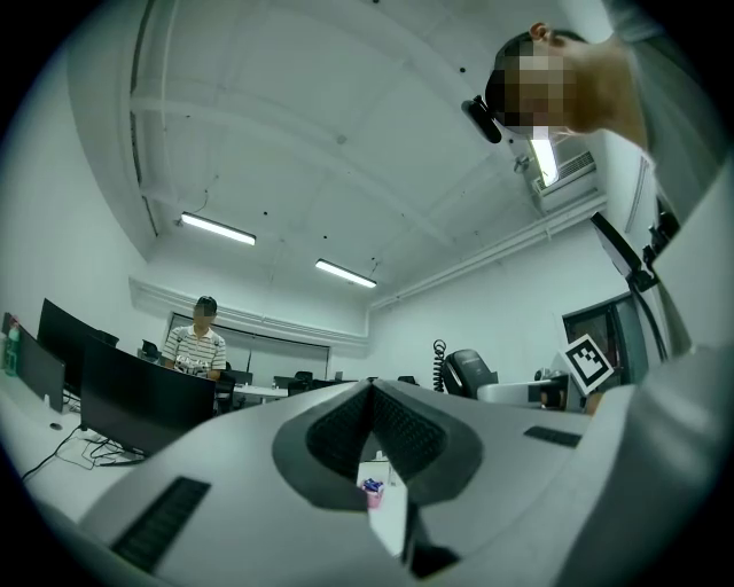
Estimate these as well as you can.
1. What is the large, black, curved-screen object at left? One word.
monitor
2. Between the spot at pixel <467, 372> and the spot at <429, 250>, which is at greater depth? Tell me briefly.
The spot at <429, 250>, by depth.
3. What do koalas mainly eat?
eucalyptus leaves
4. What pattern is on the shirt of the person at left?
horizontal stripes
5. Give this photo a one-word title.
Workspace
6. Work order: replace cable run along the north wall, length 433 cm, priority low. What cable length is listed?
The listed cable length is 433 cm.
